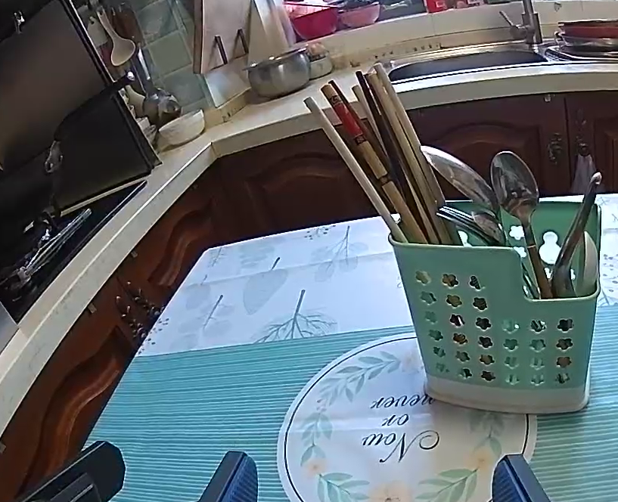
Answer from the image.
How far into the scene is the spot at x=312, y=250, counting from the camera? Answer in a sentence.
I'd estimate 45.4 cm.
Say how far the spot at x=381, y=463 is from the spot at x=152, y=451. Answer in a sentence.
That's roughly 16.3 cm.
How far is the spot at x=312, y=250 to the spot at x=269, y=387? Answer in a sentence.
It's about 17.4 cm.
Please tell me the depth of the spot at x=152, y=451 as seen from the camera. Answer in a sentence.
I'd estimate 29.0 cm.
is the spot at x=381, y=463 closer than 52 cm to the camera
yes
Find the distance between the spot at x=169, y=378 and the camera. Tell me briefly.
Close to 35.5 cm.
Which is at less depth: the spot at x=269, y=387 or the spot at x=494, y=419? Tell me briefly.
the spot at x=494, y=419
